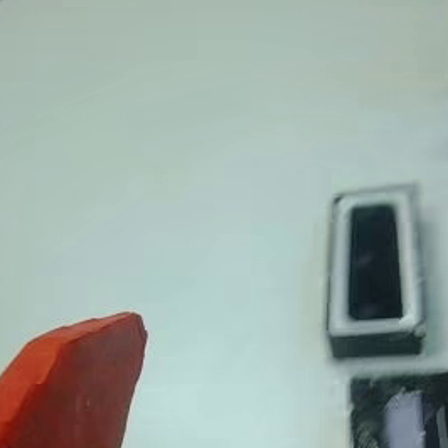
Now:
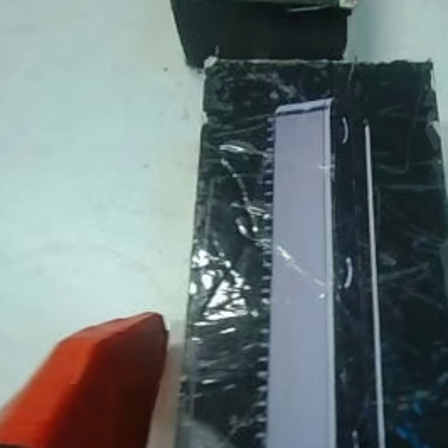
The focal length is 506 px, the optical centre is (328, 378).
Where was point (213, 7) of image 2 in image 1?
[348, 339]
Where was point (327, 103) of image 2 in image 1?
[417, 394]
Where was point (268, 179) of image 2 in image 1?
[386, 445]
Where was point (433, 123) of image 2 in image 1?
out of view
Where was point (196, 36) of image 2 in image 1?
[336, 350]
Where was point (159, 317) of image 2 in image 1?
out of view
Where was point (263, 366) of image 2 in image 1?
out of view
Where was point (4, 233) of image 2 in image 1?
out of view
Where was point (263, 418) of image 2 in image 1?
out of view
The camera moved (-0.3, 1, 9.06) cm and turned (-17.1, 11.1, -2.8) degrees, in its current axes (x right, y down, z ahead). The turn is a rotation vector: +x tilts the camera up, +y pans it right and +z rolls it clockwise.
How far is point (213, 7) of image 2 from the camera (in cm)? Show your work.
In image 1: (348, 339)
Lens distortion: small
With the camera's turn undone = (348, 339) rotated by (17.1, -11.1, 2.8) degrees = (252, 175)
Parallax in y = 175 - 7 = 168 px
Pixels from centre = 175 - 378 = -203 px
Depth = (focal length × move down - pixels from centre × move ahead) / parallax = (506 × 1 - (-203) × 9.06) / 168 = (506 - (-1839.18)) / 168 = 2345.18 / 168 = 14.0 cm
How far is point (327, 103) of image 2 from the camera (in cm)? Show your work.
In image 1: (417, 394)
Lens distortion: small
With the camera's turn undone = (417, 394) rotated by (17.1, -11.1, 2.8) degrees = (322, 242)
Parallax in y = 242 - 103 = 139 px
Pixels from centre = 242 - 378 = -136 px
Depth = (focal length × move down - pixels from centre × move ahead) / parallax = (506 × 1 - (-136) × 9.06) / 139 = (506 - (-1232.16)) / 139 = 1738.16 / 139 = 12.5 cm
